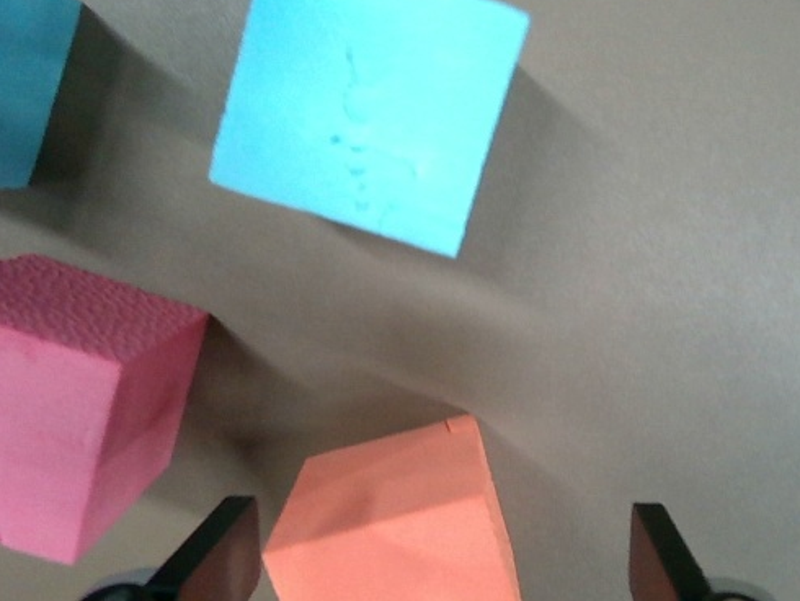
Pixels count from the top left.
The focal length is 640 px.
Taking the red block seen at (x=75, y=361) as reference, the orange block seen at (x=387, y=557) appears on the right side in the photo.
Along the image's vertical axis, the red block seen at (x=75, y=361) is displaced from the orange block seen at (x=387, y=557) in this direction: up.
